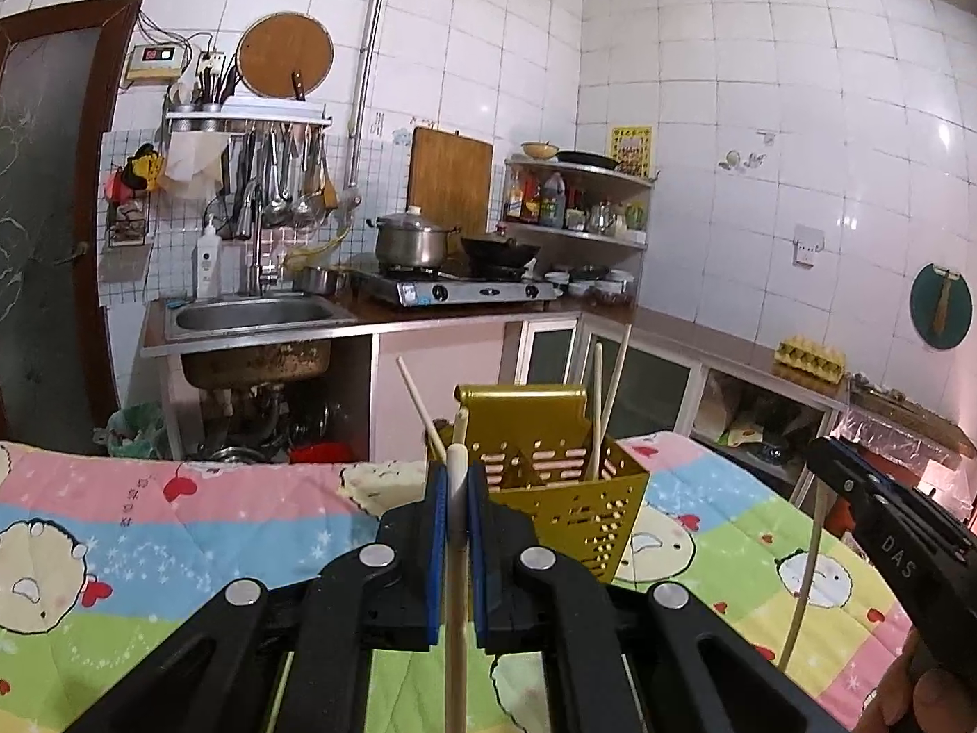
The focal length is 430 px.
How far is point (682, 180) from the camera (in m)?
1.713
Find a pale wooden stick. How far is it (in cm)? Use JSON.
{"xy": [457, 652], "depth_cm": 9.6}
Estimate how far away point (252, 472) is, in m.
0.418
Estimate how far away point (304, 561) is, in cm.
31.9
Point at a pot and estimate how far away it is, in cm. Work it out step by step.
Position in the image: (411, 241)
Opposite edges: (377, 237), (447, 237)
Size in pixels = 447 - 377 = 70 px
Actual size ≈ 22.8 cm
Distance = focal length · actual size / size in pixels = 430 · 22.8 / 70 = 140.1 cm
